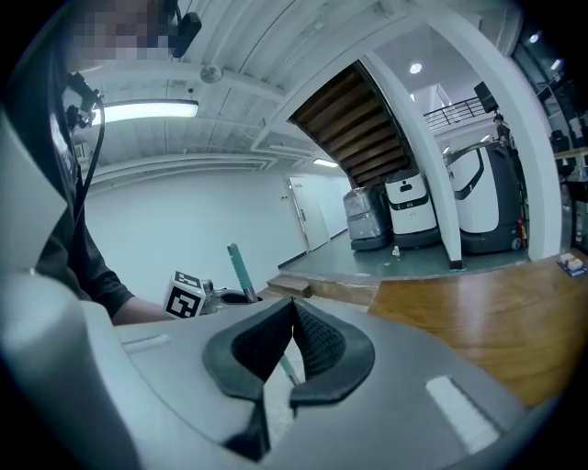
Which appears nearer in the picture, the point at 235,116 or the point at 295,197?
the point at 235,116

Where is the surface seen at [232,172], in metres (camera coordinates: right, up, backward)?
(-1.241, 1.152, -2.557)

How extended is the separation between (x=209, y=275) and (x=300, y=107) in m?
3.008

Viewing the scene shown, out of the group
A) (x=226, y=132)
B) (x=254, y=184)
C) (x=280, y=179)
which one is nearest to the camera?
(x=226, y=132)

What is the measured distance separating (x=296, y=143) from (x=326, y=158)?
1101 mm

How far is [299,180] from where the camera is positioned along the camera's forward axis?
144.54 inches

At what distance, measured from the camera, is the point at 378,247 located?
2.045 m

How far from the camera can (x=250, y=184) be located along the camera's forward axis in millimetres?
2774

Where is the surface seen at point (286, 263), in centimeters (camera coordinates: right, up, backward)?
(-18.3, -76.2, -299.0)

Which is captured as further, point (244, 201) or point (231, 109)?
point (244, 201)

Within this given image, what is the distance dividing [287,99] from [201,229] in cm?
229.3

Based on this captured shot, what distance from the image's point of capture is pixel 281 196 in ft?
10.641

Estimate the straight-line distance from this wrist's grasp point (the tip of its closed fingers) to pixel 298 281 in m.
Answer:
2.213

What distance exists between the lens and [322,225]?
3971 mm

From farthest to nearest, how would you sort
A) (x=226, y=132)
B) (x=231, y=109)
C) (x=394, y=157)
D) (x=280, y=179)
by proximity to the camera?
(x=280, y=179)
(x=394, y=157)
(x=226, y=132)
(x=231, y=109)

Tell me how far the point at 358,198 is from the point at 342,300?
62.62 inches

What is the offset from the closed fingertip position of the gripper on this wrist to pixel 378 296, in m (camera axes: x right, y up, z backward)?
(0.355, -0.223, -0.384)

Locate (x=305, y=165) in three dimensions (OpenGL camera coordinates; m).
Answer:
(0.330, 1.922, -3.982)

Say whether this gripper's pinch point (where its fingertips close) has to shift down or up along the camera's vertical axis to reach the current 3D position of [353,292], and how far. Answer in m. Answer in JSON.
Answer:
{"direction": "down", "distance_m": 0.671}

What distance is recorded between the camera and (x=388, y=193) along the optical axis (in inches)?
69.16

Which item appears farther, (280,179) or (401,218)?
(280,179)

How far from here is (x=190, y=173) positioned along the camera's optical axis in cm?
203.3

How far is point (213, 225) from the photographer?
2202mm

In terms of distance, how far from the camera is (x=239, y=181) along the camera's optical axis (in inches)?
103.49

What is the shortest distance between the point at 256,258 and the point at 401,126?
12.568 ft

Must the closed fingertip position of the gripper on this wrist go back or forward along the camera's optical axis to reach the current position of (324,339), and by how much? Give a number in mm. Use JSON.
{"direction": "back", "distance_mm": 31}

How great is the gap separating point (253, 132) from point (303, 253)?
2.780 m
